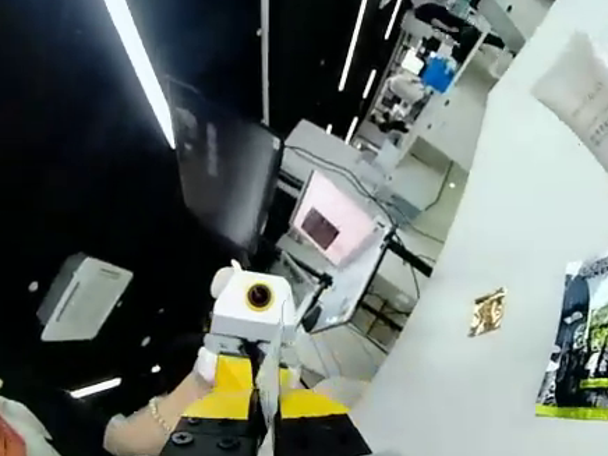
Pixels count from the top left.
How do pixel x=449, y=448 and pixel x=123, y=382 compare, which is closer to the camera? pixel x=449, y=448
Tell me which of pixel x=232, y=138 and pixel x=449, y=353 sits nearer to the lens. pixel x=449, y=353
Do you think pixel x=307, y=46 or pixel x=102, y=53 is closer to the camera? pixel x=102, y=53
Check: pixel x=306, y=135 nearer than 3 meters to camera? Yes or no? no
Measure the straight-line distance from pixel x=123, y=382 to pixel x=449, y=353. 5.75 meters
